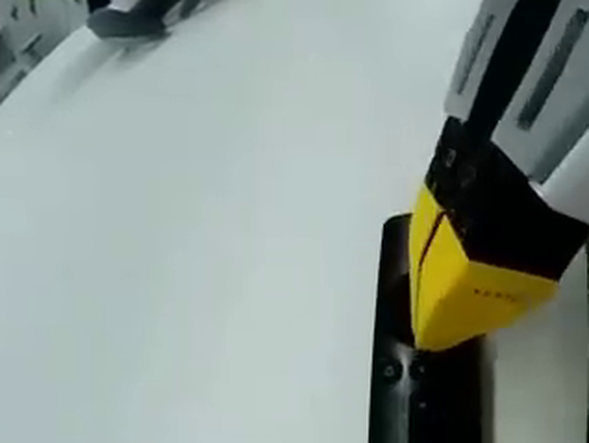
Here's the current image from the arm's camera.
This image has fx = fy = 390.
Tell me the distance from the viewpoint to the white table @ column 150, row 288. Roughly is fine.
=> 196 mm
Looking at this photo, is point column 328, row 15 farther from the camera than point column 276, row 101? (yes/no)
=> yes
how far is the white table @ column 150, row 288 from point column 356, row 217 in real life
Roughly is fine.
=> 112 mm
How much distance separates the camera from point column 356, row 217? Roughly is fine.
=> 182 mm
